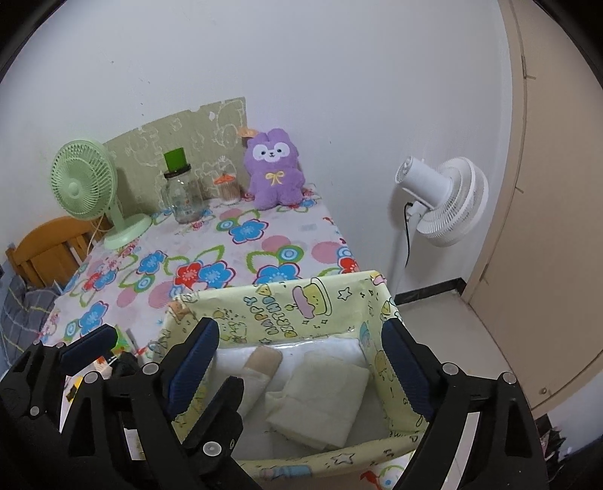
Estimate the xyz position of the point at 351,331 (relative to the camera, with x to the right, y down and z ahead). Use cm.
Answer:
(5.6, 7.8, 23.9)

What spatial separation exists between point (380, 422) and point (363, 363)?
0.234 ft

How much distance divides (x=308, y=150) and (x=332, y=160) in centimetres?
8.0

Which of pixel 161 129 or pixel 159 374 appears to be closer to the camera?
pixel 159 374

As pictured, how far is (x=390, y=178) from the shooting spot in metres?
0.70

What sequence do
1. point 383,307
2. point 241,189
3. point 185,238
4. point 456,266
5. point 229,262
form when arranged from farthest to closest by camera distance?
1. point 456,266
2. point 241,189
3. point 185,238
4. point 229,262
5. point 383,307

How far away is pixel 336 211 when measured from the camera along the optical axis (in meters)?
0.75

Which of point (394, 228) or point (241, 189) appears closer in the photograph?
point (241, 189)

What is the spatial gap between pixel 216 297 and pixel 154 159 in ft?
1.93

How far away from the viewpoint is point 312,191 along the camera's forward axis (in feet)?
1.98

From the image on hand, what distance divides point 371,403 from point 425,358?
136 millimetres

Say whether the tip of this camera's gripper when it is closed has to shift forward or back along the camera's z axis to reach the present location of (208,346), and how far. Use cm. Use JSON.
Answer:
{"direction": "back", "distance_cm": 3.2}

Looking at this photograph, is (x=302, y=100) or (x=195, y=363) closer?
(x=195, y=363)

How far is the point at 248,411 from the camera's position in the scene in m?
0.18

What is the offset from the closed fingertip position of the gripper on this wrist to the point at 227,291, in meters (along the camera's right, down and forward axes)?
(-0.065, -0.008, 0.068)

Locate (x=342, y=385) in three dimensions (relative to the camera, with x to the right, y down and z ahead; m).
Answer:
(0.038, 0.113, 0.182)

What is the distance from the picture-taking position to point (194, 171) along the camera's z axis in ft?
1.94

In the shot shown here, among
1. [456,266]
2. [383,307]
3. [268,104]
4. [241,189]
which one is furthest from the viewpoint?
[456,266]

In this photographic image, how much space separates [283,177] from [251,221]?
0.13 m

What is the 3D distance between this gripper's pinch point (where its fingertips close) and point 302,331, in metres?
0.10

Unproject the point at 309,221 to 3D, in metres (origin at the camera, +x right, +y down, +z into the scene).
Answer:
(0.020, -0.076, 0.477)

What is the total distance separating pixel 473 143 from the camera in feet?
2.06

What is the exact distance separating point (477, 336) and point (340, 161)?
1107 millimetres

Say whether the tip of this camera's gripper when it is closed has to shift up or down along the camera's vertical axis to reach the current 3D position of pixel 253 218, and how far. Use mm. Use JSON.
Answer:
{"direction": "up", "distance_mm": 127}

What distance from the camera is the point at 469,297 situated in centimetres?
104.7

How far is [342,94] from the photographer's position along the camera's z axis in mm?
521

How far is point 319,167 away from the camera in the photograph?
0.65 m
